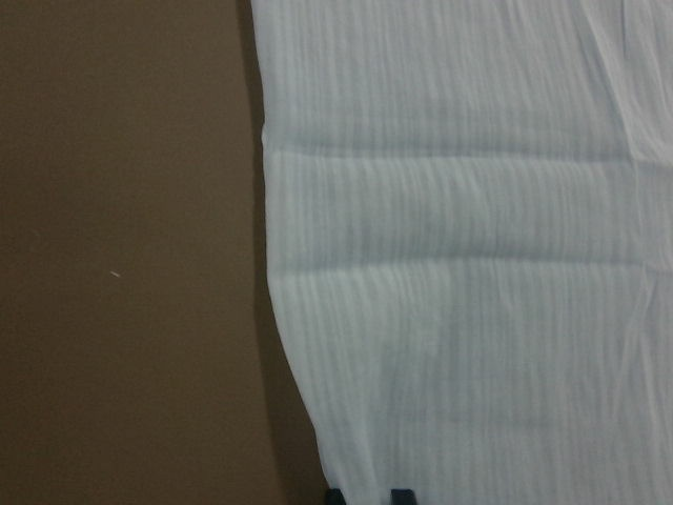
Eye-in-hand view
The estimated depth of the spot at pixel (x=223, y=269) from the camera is 16.2 cm.
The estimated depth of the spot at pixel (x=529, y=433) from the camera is 17.1 cm.
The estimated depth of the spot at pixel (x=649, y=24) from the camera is 21.8 cm.
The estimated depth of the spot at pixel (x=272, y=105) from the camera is 17.6 cm.
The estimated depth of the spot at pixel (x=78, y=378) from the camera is 14.7 cm.
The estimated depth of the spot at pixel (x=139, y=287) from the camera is 15.5 cm.
